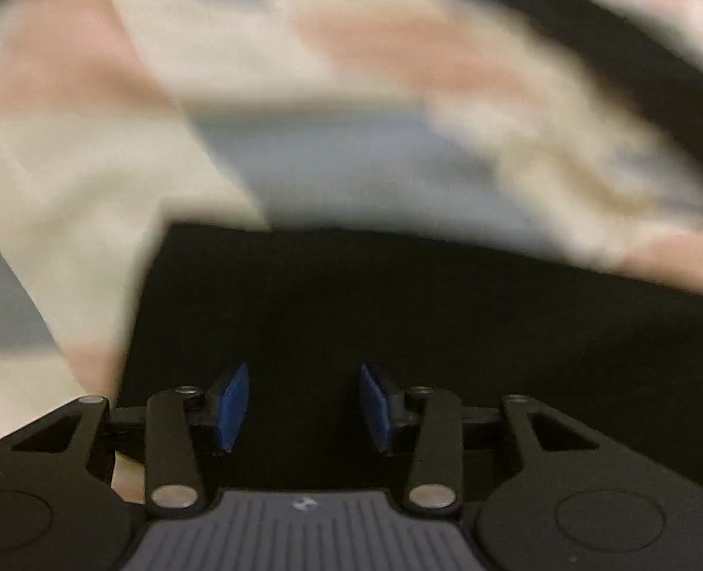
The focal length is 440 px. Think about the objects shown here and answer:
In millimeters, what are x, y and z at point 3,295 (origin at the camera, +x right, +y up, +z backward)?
(-165, -7, -163)

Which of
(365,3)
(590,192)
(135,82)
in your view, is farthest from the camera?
(365,3)

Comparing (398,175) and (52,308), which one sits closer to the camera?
(52,308)

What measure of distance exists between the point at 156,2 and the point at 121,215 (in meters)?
0.150

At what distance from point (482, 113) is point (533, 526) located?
0.234 m

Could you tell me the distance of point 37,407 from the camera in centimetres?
15.7

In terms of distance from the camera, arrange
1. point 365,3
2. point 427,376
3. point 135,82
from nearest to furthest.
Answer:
point 427,376 < point 135,82 < point 365,3

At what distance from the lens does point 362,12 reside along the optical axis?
26.7 cm

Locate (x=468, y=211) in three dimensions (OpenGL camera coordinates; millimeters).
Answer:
(59, 36, -213)

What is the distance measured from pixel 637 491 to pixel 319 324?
4.97 inches

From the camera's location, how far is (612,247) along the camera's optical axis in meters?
0.222

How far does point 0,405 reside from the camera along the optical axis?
15.2cm

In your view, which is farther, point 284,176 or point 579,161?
point 579,161

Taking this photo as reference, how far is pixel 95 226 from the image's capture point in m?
0.179

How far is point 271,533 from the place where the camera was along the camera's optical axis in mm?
54

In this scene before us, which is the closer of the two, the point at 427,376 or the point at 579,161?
the point at 427,376

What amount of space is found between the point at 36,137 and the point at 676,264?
37.6cm

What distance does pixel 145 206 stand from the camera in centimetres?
18.7

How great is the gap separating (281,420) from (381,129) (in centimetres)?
15.3

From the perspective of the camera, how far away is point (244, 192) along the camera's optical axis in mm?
198

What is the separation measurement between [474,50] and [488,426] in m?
0.270

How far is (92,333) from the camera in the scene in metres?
0.169

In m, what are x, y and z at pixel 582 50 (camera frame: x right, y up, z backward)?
(0.196, 0.188, -0.290)
